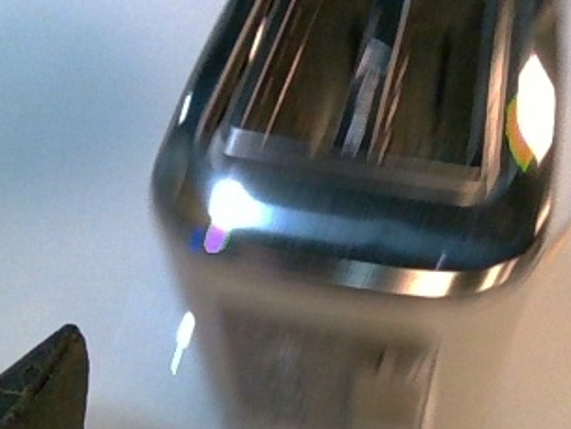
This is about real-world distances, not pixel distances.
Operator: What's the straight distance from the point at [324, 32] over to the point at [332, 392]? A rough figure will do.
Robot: 18 cm
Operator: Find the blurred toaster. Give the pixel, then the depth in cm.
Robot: [369, 107], 29 cm
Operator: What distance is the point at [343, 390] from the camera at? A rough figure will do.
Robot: 31 cm
